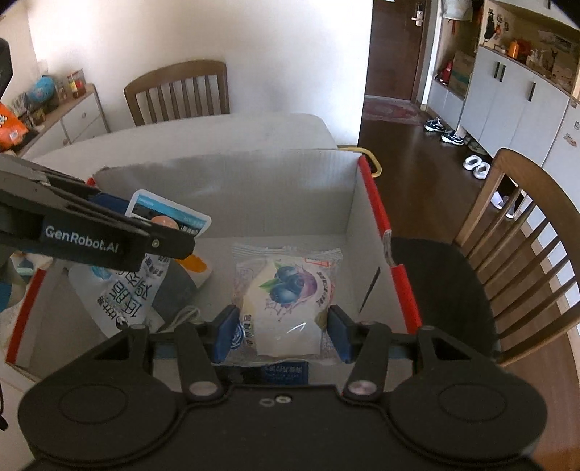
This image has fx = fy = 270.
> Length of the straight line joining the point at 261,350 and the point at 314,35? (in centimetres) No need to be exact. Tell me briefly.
approx 118 centimetres
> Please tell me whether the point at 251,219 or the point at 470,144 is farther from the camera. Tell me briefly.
Probably the point at 470,144.
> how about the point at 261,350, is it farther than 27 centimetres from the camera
No
